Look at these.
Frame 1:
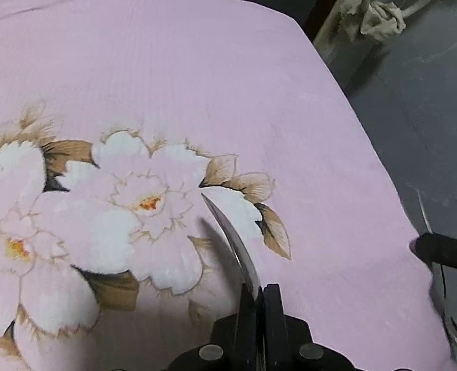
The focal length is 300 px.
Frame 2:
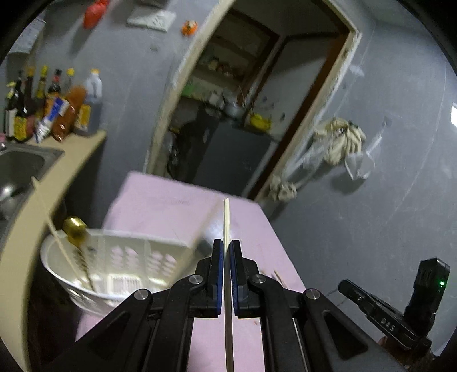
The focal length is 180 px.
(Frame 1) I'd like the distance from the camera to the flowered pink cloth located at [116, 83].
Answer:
Approx. 18.9 centimetres
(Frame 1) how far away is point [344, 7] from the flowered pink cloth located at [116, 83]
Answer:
Approx. 64.4 centimetres
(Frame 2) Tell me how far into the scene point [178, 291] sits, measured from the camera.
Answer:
Approx. 7.0 centimetres
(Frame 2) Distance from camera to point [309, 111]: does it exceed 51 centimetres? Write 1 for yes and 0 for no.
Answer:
1
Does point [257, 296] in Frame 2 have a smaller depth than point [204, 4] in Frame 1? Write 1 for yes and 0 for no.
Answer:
1
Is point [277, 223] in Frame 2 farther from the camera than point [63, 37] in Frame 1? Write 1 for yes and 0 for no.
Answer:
1
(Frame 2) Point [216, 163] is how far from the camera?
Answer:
Approx. 125.2 centimetres
